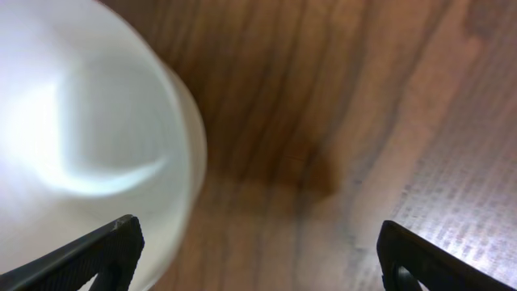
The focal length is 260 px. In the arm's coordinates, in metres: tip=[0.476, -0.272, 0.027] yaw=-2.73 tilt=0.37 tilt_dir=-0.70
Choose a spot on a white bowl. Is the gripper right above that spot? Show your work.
White bowl: pixel (102, 144)
Spot straight below the gripper: (267, 208)
Gap right in the image ≈ -0.086 m
Gap up in the image ≈ 0.030 m
Image right, in the arm's axes = (cos(yaw), sin(yaw)) = (cos(-2.73), sin(-2.73)) = (-0.916, -0.400)
Image up, in the arm's axes = (-sin(yaw), cos(yaw)) = (0.400, -0.916)
Move = gap right · image right + gap up · image up = -0.086 · (-0.916, -0.400) + 0.030 · (0.400, -0.916) = (0.091, 0.007) m
Goal = tip + move = (0.476, -0.272) + (0.091, 0.007) = (0.567, -0.265) m
Distance to move = √(0.091² + 0.007²) = 0.091 m
Lined up (within 0.02 m)? 0.091 ≥ 0.02, so no
